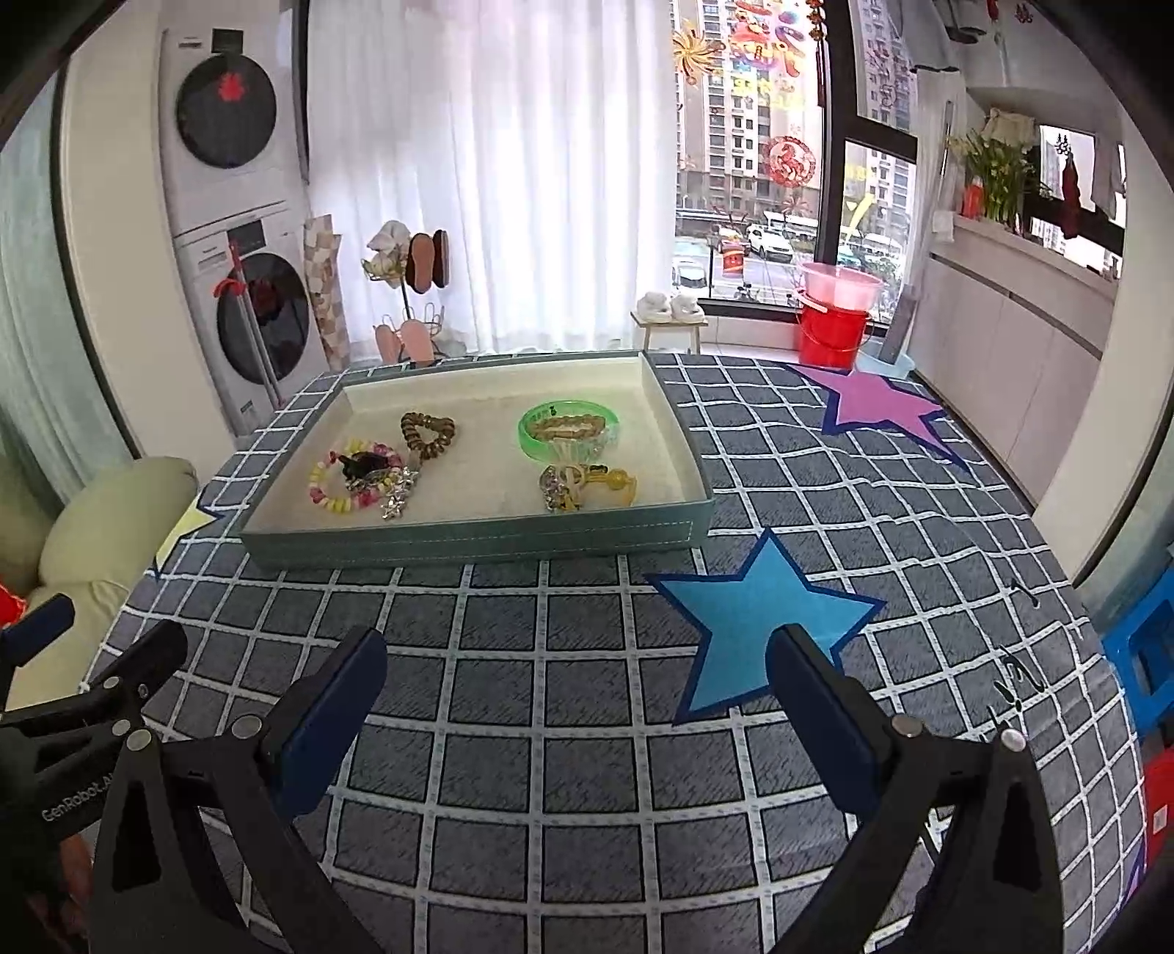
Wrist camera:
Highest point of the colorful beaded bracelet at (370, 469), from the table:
21 mm
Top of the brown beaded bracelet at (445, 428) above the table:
23 mm
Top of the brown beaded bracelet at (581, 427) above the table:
24 mm
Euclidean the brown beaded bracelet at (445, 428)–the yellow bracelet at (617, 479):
131 mm
